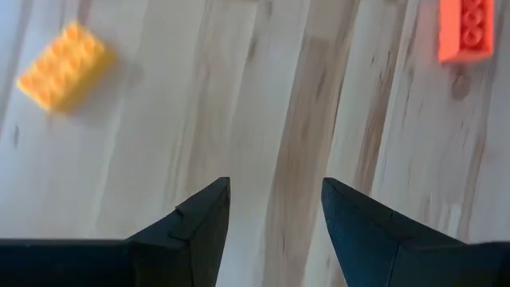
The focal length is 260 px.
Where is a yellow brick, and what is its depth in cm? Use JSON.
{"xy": [72, 64], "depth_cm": 19.1}
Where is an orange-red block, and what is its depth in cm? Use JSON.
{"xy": [466, 36], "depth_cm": 21.4}
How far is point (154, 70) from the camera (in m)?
0.217
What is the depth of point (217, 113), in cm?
22.1
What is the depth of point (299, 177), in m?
0.226
